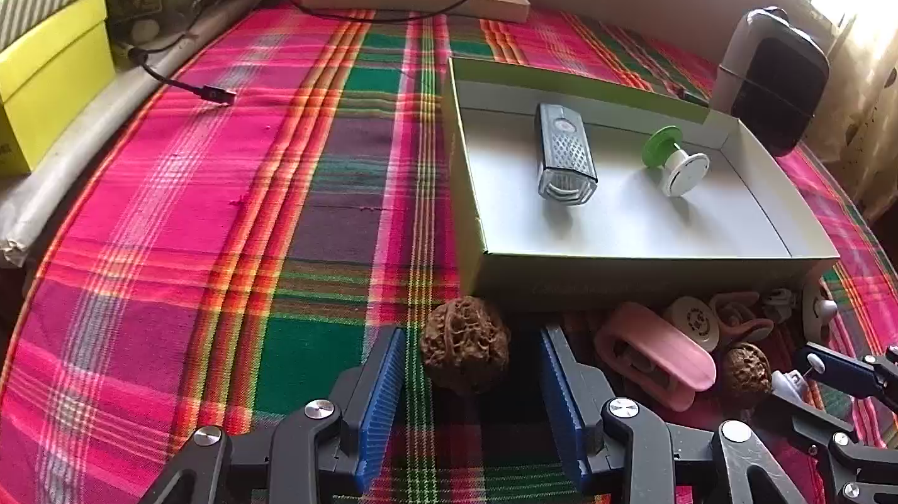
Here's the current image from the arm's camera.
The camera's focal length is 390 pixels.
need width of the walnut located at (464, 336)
About 27 millimeters

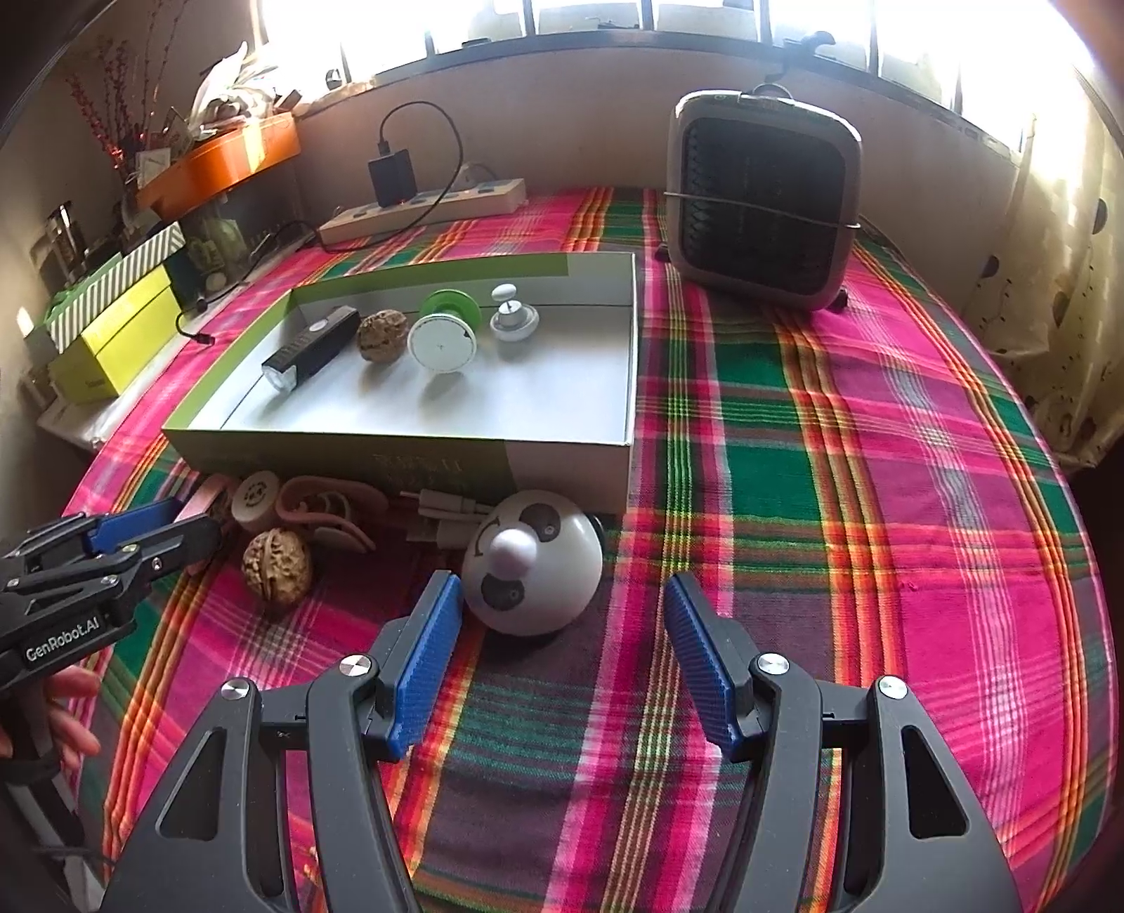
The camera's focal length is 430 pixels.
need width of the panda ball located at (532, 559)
About 39 millimeters

